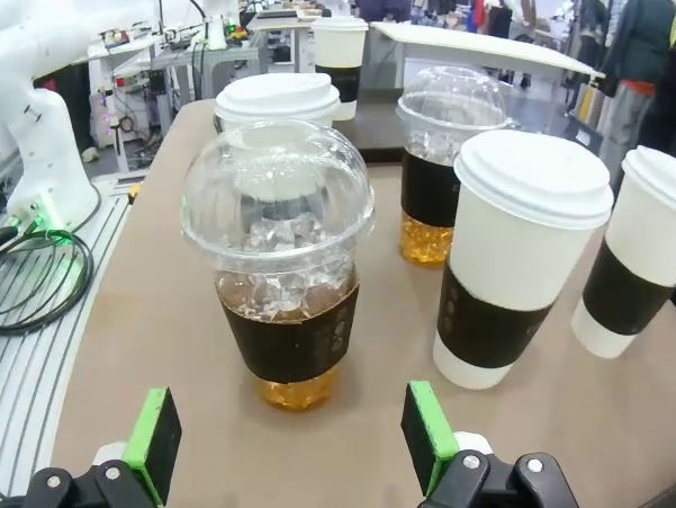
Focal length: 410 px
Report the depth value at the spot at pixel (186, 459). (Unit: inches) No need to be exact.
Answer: 9
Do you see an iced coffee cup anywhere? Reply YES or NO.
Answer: YES
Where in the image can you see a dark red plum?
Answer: not in frame
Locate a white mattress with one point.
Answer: not in the image
